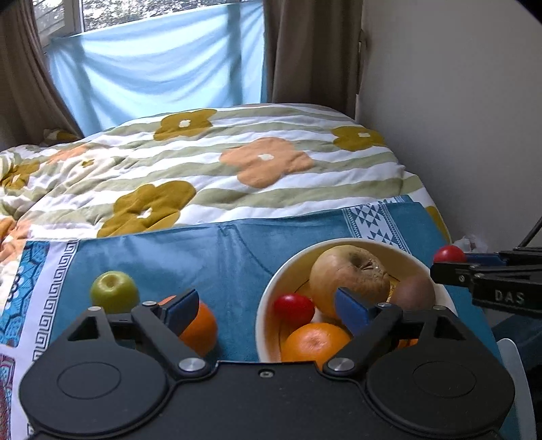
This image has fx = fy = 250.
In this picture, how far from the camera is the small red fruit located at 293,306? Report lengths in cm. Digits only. 21.3
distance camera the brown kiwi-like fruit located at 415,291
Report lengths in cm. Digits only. 20.8
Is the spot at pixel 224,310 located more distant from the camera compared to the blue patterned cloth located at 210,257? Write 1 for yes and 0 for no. 0
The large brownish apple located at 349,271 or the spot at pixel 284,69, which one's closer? large brownish apple located at 349,271
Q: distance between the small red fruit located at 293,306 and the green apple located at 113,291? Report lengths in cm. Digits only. 16.9
